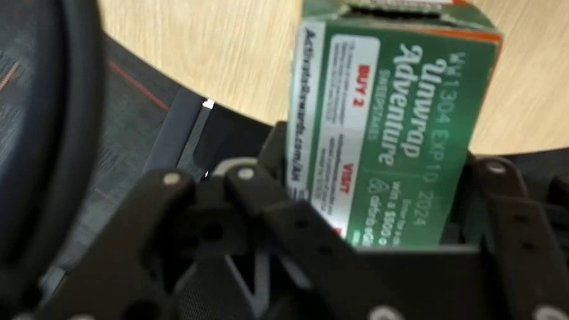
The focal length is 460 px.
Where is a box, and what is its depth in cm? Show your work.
Pixel: (397, 43)
Endpoints: (291, 84), (481, 103)
Apparent span = √((481 - 291)² + (103 - 84)²) = 191 px
Physical span ≈ 4.8 cm
Depth = focal length × physical span / apparent span = 460 × 4.8 / 191 = 11.6 cm
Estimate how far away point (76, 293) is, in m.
0.08
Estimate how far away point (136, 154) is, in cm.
151.0
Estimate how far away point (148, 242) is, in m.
0.10
